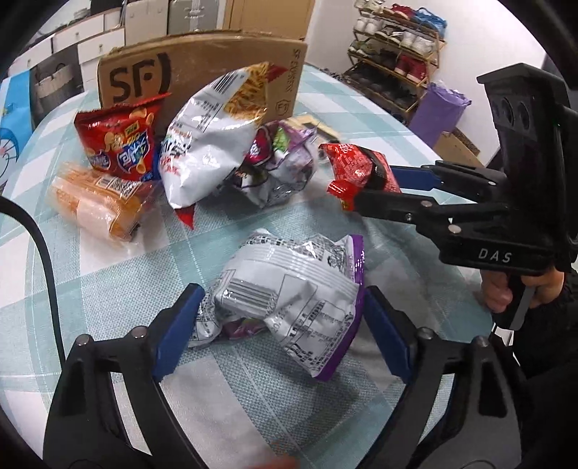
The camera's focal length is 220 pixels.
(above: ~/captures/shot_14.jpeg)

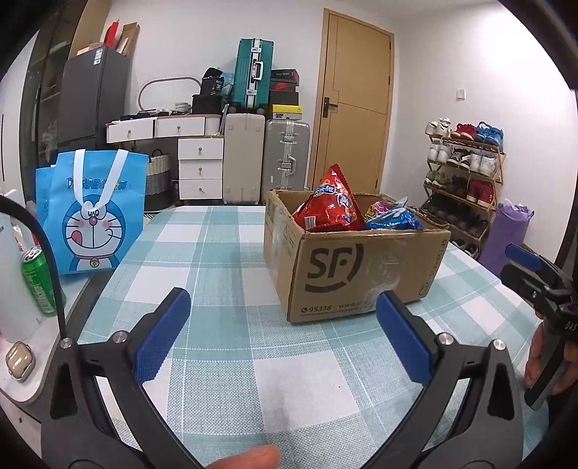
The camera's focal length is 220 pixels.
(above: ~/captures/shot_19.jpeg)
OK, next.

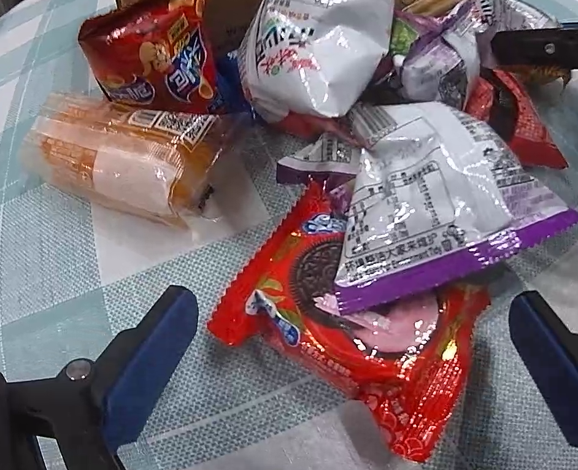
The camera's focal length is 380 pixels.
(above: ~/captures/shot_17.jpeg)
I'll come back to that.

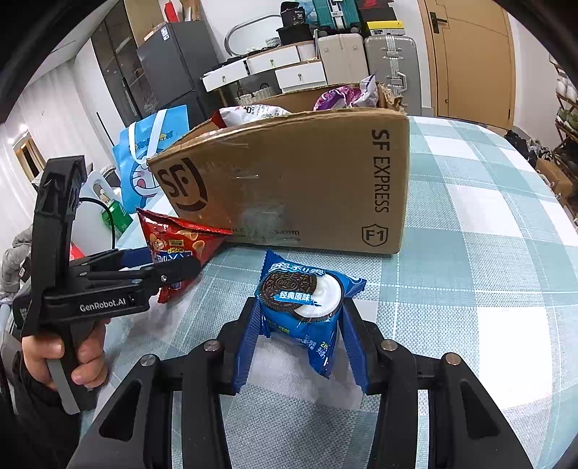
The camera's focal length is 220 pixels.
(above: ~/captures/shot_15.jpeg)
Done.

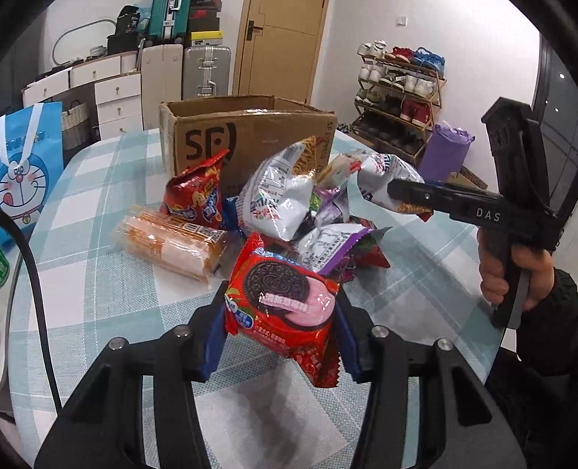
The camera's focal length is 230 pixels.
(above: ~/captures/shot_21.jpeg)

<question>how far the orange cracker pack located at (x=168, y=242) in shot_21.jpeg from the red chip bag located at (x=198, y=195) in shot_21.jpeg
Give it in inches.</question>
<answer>2 inches.</answer>
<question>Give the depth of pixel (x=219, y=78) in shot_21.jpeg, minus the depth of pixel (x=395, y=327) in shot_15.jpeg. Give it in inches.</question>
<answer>59 inches.</answer>
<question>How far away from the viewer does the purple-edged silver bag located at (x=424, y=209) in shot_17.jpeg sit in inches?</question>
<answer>5 inches.</answer>
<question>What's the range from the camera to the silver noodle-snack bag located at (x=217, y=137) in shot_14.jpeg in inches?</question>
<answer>5 inches.</answer>
